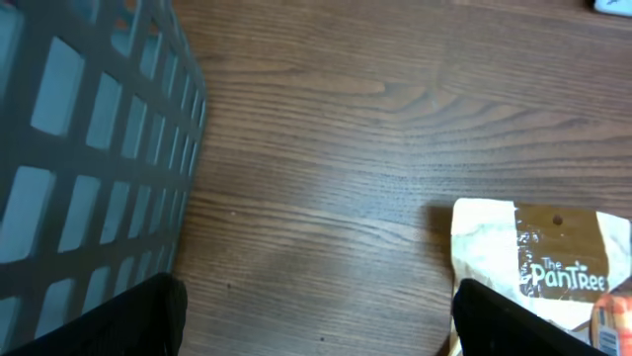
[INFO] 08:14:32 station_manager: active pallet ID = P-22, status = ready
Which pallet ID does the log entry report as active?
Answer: The active pallet ID is P-22.
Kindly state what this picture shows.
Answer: The picture shows a wood-grain surface holding a grey lattice-sided basket and a white and brown package, viewed from behind two dark gripper fingers.
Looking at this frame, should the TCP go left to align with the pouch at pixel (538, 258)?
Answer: No.
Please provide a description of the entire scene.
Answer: A grey plastic basket with rectangular openings stands at the left on a brown wood-grain surface. At the lower right lies a white and brown package printed with the words "The PanTree". Two dark gripper fingers are visible along the lower edge of the view.
